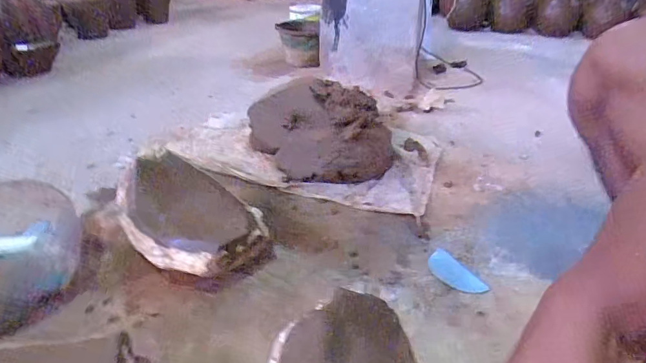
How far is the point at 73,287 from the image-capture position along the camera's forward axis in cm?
64.1

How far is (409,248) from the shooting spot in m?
0.777

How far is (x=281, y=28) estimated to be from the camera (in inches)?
74.61

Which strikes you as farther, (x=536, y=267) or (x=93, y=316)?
(x=536, y=267)

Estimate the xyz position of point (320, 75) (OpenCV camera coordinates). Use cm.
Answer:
(-1.0, -44.9, 173.2)

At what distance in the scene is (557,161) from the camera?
3.441 ft

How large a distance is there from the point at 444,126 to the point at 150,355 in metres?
1.094

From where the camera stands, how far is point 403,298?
2.173ft

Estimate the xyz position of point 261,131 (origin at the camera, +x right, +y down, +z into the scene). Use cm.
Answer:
(-16.7, -13.5, 110.8)

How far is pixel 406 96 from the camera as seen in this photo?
1607mm

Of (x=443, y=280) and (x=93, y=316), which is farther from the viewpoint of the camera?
(x=443, y=280)

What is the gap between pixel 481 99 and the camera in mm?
1614

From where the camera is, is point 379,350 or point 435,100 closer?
point 379,350

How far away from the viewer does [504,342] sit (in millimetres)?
592

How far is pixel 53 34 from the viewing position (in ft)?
5.353

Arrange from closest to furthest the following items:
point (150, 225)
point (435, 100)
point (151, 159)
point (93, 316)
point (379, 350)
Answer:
point (379, 350), point (93, 316), point (150, 225), point (151, 159), point (435, 100)

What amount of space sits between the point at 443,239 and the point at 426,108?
2.340 ft

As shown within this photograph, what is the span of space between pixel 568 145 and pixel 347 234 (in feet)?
2.318

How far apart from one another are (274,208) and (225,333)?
331mm

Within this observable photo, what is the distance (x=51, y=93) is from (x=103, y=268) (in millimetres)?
1220

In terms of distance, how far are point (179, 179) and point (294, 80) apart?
3.619ft

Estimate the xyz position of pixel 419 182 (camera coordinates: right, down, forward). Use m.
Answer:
(0.228, 0.002, 0.968)

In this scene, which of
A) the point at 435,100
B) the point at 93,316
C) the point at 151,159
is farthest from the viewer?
the point at 435,100
